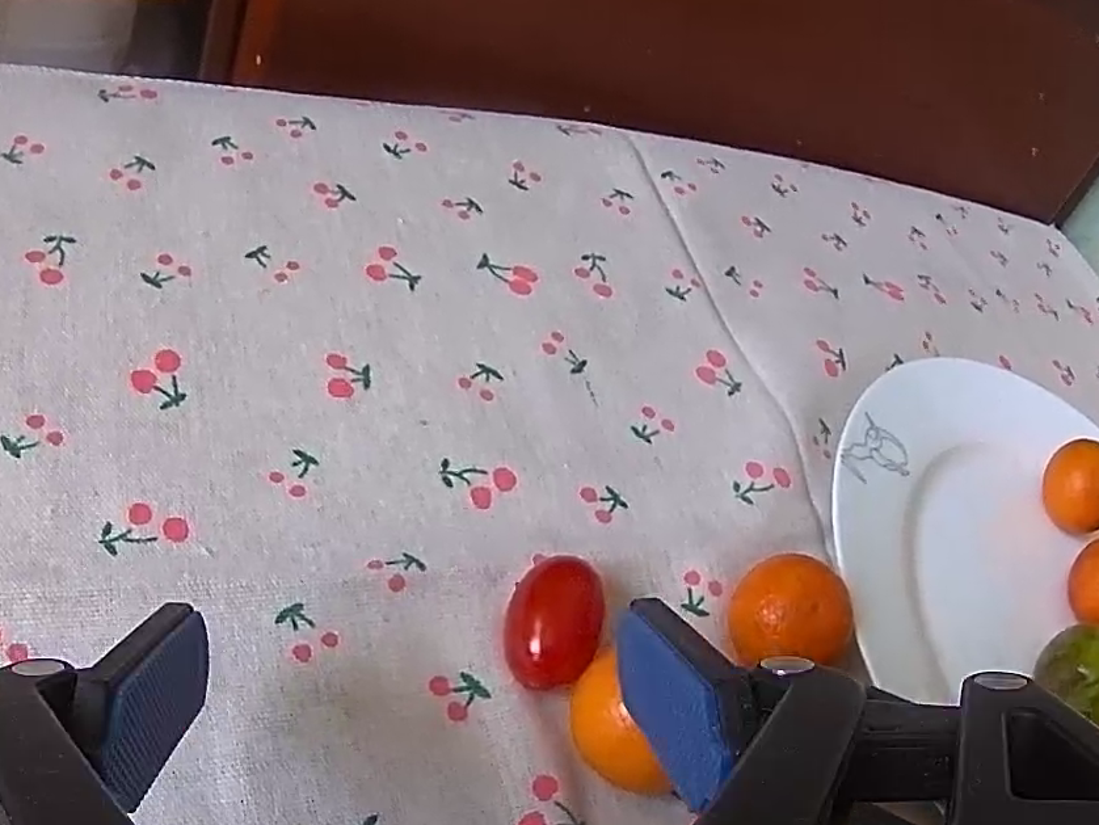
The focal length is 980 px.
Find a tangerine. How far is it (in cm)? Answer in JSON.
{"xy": [1082, 482], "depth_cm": 26.1}
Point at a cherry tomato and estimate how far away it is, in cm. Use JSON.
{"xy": [558, 605], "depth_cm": 19.2}
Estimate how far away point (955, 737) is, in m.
0.081
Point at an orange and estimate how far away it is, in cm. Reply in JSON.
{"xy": [791, 605], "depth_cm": 20.2}
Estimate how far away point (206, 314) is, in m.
0.237
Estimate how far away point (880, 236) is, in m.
0.361
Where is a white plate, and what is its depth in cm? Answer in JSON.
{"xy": [951, 552], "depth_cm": 24.9}
